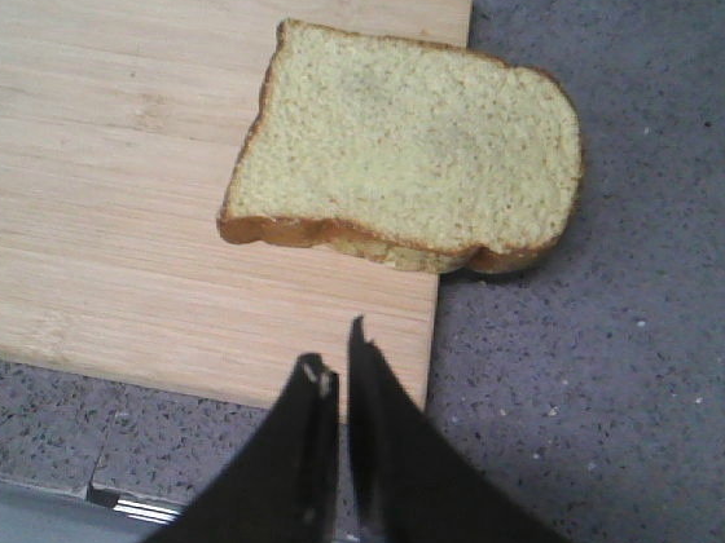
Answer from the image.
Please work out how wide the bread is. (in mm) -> 139 mm.
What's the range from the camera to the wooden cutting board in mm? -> 313 mm.
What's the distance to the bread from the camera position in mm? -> 267 mm.
